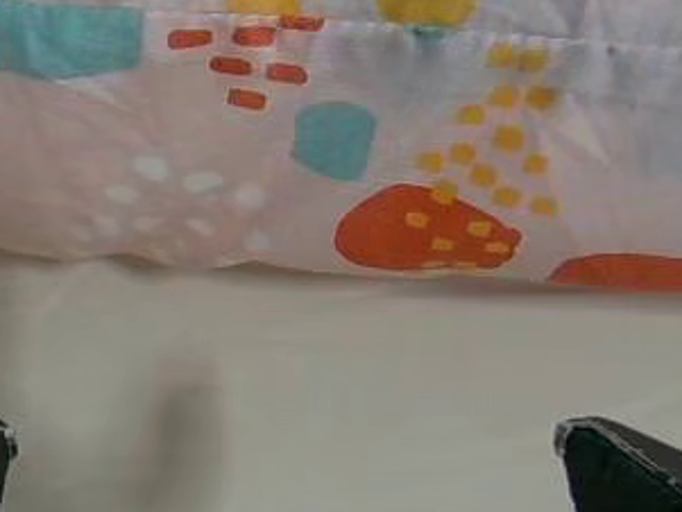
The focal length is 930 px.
lens-to-pillow at pixel (243, 64) distance ... 7.2 inches
far object the point at (313, 447) vs the point at (80, 78) ... the point at (313, 447)
depth diff the point at (257, 286) - the point at (109, 123) ... 3.0 inches
camera depth of the point at (279, 227) ... 8.2 inches
farther one between the point at (374, 211) and the point at (177, 438) ... the point at (177, 438)
